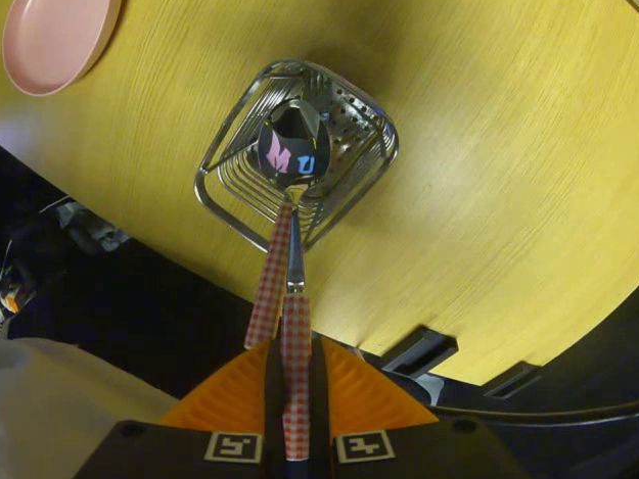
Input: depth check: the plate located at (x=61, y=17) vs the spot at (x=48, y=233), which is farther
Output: the spot at (x=48, y=233)
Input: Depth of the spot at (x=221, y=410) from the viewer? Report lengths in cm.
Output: about 8.4 cm
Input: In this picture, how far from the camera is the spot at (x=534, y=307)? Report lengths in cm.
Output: about 28.7 cm
